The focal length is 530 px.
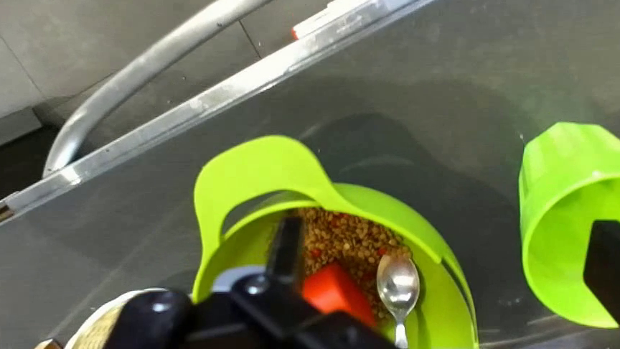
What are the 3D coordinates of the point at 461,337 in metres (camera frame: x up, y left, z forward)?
(-0.106, -0.098, 0.334)

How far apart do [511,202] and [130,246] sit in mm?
317

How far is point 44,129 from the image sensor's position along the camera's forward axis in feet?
5.00

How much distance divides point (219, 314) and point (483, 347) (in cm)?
35.9

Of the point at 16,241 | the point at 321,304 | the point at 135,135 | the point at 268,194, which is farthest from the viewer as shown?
the point at 16,241

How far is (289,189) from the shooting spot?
0.30 meters

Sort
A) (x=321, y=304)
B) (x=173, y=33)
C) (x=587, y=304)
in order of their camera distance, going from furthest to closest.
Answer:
(x=173, y=33) > (x=321, y=304) > (x=587, y=304)

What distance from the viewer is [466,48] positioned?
331 mm

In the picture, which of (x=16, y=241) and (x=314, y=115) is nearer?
(x=314, y=115)

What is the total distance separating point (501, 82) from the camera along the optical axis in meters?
0.33

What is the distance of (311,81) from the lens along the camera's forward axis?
0.37m

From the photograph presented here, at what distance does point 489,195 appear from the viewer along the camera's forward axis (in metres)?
0.36

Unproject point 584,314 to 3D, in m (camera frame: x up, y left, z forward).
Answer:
(-0.073, -0.144, 0.264)

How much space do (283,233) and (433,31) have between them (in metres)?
0.23

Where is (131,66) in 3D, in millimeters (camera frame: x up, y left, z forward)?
(98, 161, 495)

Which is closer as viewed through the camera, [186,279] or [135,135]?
[135,135]

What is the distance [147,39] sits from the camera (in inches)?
53.24

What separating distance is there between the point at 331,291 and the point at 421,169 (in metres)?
0.11

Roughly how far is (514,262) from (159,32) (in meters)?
1.17

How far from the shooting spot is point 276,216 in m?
0.38

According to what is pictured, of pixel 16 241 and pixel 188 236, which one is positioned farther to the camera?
pixel 16 241

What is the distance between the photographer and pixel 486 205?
14.49 inches

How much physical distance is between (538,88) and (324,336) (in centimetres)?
29.0
